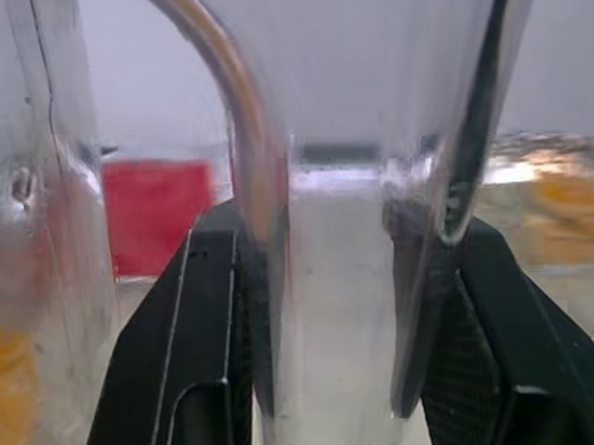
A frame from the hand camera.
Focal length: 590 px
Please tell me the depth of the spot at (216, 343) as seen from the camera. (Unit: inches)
2.5in
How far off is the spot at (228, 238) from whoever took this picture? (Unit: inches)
2.8in
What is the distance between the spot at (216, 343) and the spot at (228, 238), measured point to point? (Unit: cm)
1.4cm
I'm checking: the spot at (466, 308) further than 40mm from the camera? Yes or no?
yes
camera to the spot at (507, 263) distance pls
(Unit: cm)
7.5cm
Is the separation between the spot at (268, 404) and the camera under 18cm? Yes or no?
yes
